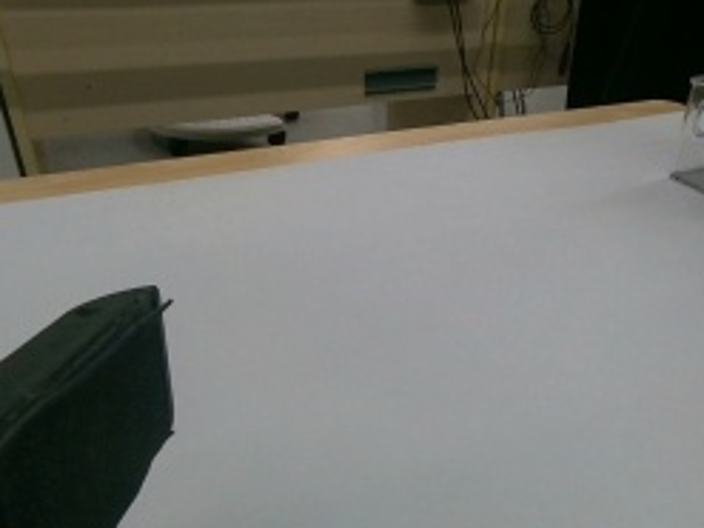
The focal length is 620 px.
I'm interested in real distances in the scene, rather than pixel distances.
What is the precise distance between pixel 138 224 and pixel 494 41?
4.911 feet

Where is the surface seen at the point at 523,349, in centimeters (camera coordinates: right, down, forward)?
(7.6, 3.8, 27.0)

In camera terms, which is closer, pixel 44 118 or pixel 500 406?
pixel 500 406

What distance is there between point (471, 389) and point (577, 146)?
329mm

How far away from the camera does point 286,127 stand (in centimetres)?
221.0

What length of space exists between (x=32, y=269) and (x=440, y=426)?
0.736 feet

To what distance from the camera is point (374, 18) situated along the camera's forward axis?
1.509 meters

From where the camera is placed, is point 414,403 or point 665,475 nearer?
point 665,475

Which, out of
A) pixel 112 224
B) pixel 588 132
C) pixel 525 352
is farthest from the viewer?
pixel 588 132

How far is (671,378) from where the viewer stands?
252 mm

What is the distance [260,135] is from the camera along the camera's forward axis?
85.44 inches

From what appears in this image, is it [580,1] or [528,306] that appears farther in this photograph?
[580,1]

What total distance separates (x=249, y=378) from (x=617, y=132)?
429mm

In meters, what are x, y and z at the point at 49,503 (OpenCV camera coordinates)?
(-0.030, 0.024, 0.063)

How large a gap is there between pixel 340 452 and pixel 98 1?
131.4 centimetres

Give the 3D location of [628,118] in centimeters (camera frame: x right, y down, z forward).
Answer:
(27.7, -14.6, 60.1)

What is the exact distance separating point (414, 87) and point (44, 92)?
0.878m

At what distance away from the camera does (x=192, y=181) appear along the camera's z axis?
42.6 cm

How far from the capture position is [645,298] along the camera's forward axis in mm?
306

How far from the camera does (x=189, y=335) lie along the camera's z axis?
0.910 ft

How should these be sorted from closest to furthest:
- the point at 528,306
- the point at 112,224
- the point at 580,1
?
the point at 528,306, the point at 112,224, the point at 580,1

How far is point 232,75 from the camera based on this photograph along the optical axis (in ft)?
4.775

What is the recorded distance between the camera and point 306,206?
1.292 ft
